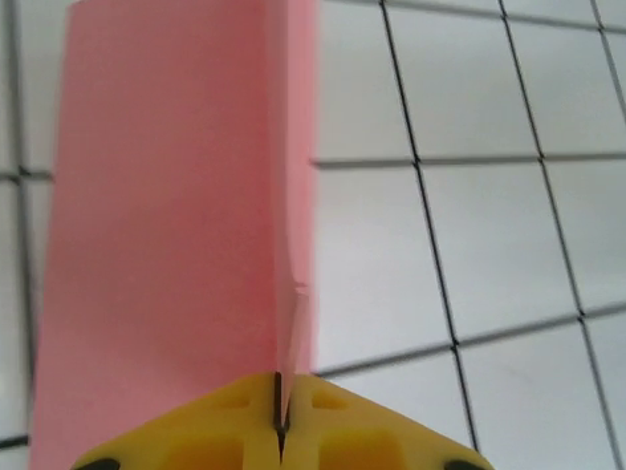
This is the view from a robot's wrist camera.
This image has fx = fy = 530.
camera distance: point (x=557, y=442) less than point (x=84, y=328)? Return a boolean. false
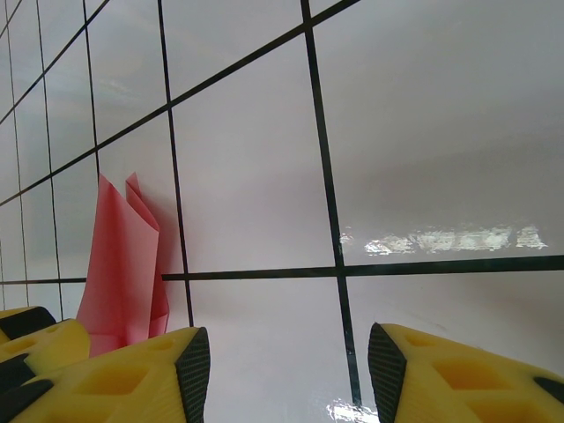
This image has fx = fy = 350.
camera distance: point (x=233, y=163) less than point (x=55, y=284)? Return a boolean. true
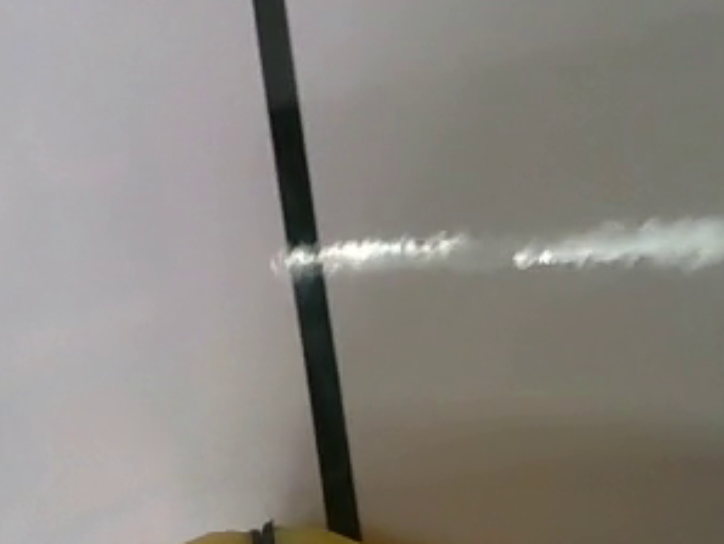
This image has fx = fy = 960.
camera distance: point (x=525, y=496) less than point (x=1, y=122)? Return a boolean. true
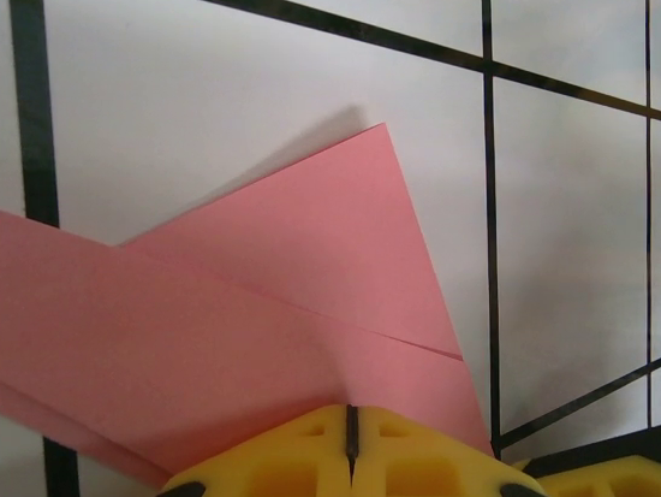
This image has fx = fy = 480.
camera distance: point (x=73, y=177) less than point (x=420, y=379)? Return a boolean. true
